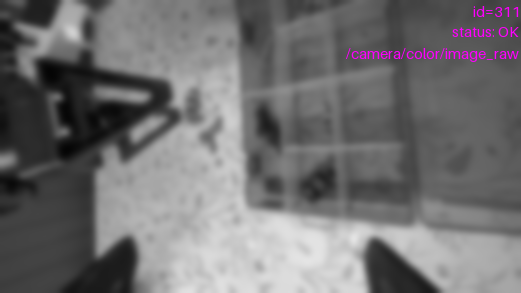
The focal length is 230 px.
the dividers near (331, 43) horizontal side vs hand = right
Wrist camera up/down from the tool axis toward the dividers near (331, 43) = up
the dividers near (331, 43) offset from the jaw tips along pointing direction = 9.0 inches
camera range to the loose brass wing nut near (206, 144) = 16.3 inches
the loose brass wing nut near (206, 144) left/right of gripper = left
